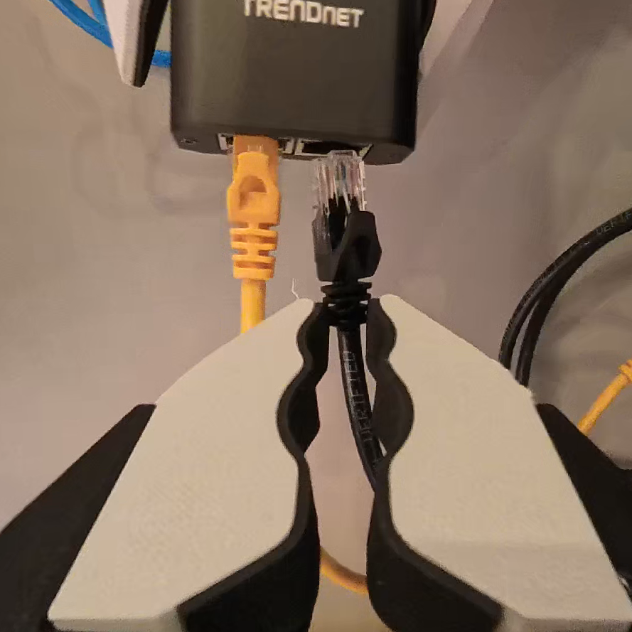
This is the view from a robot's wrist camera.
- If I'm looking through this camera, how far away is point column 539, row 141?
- about 269 mm
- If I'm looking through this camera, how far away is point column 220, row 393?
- about 96 mm
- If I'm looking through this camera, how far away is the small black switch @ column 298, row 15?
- about 121 mm
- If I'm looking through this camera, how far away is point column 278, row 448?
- about 84 mm
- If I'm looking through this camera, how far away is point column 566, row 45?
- about 259 mm
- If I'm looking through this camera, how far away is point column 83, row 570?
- about 68 mm
